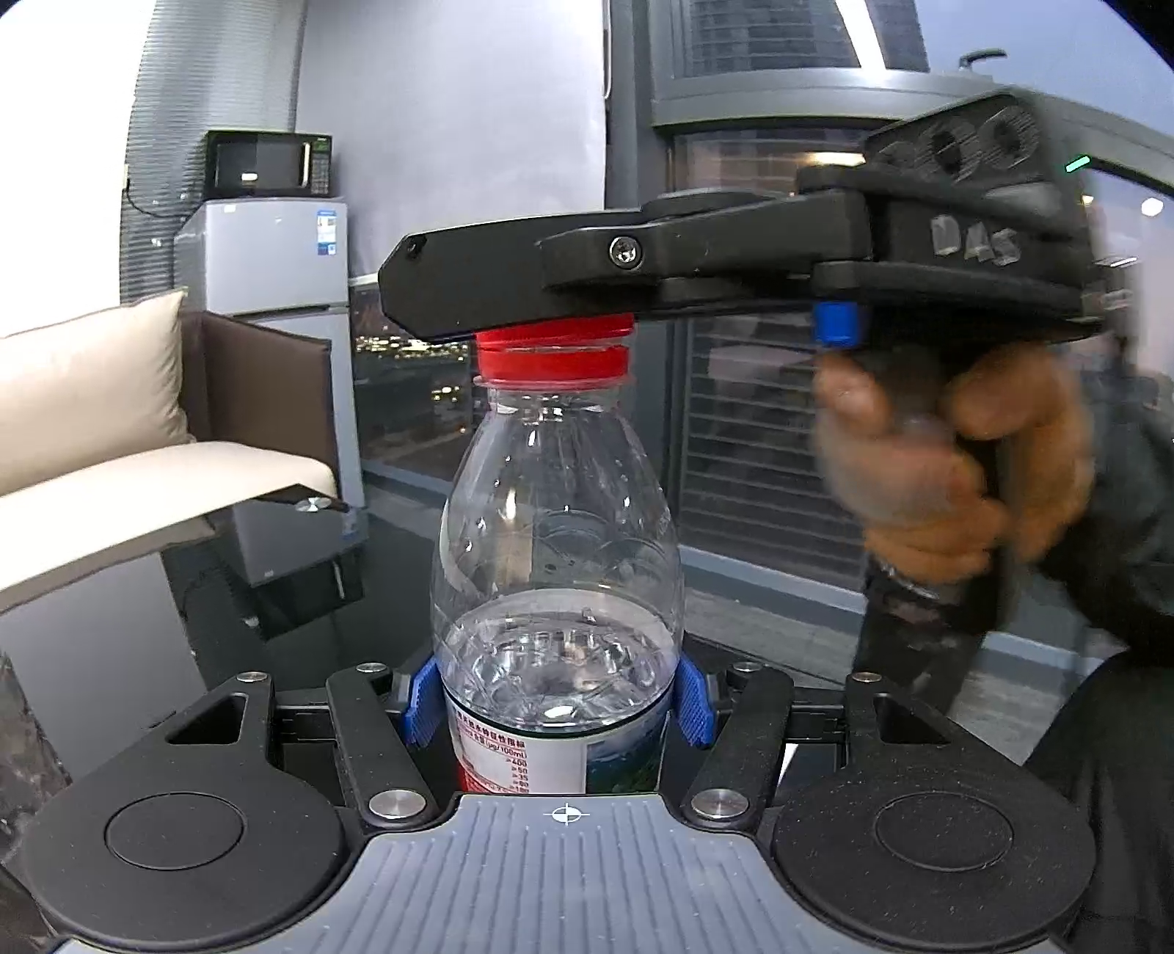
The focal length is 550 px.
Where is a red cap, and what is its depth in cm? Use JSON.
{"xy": [569, 349], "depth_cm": 10.7}
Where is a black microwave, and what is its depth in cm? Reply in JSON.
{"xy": [246, 164], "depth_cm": 123.9}
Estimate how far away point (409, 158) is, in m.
1.38
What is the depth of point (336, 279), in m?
1.52
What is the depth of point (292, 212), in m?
1.33
